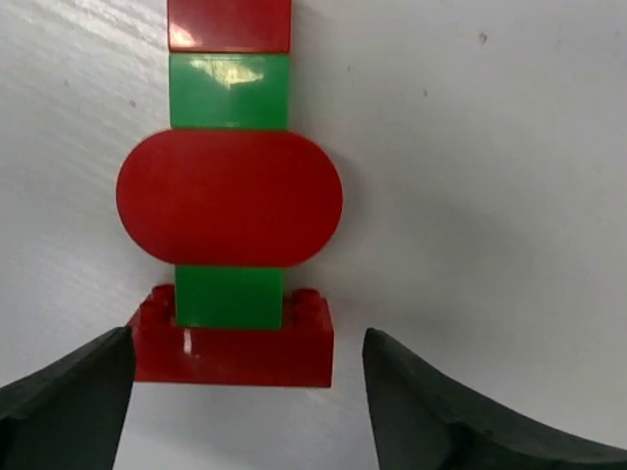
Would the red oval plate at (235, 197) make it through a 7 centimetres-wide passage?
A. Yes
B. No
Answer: A
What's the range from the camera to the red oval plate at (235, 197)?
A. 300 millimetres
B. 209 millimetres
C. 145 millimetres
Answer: C
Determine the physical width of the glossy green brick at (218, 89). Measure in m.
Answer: 0.018 metres
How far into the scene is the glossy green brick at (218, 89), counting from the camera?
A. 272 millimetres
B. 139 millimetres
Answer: B
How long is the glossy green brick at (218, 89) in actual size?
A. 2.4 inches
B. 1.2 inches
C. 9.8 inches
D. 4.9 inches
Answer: B
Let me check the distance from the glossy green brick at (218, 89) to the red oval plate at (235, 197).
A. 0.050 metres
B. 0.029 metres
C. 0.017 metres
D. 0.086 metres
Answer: B
